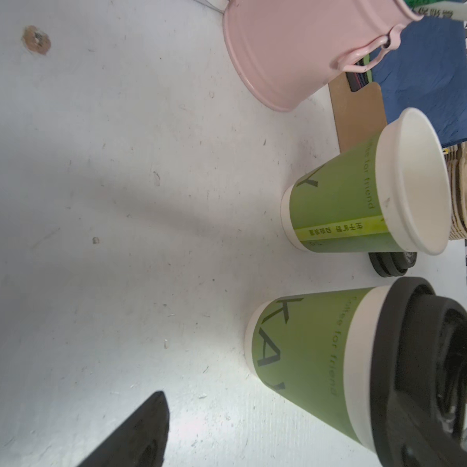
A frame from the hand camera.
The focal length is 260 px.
**From the tips of the fingers, how far is it to the green paper cup at (x=373, y=201)? Round it. Write numbers in words.**
Thirteen centimetres.

**Are my finger tips less than 9 centimetres off from the pink bucket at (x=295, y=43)?**
No.

